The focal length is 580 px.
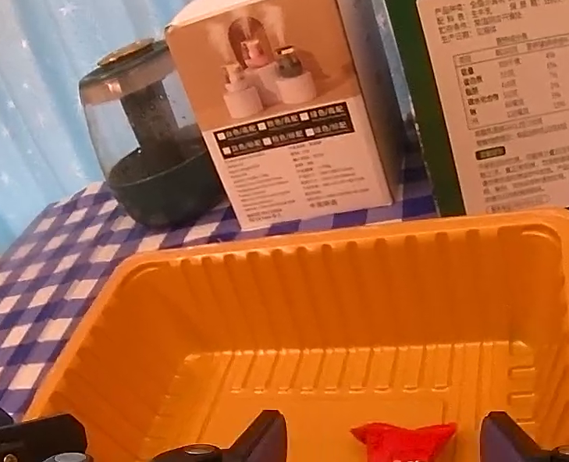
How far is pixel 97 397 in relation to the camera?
308 millimetres

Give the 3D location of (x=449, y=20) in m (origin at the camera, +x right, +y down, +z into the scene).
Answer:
(0.085, -0.115, 0.292)

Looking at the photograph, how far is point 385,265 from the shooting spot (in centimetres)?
29.3

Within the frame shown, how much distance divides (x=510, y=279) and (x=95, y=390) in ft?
0.757

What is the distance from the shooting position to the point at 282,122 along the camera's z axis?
435 mm

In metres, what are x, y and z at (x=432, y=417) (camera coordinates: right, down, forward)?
(0.071, 0.090, 0.266)

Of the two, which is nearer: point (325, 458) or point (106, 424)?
point (325, 458)

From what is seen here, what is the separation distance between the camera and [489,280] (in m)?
0.275

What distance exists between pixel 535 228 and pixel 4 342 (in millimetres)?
453

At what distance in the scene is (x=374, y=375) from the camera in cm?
30.2

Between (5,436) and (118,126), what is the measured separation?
0.400 m

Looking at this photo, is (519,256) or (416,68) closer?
(519,256)

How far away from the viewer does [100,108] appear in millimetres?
515

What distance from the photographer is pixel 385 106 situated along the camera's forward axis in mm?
451

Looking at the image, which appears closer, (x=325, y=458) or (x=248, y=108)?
(x=325, y=458)

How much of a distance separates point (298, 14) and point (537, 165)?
0.190 meters

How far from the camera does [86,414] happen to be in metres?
0.298

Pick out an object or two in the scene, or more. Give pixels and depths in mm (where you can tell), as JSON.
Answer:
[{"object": "dark glass jar", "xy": [147, 147]}, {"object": "white product box", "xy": [284, 88], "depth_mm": 419}, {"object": "green carton", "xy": [506, 65], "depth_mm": 299}]
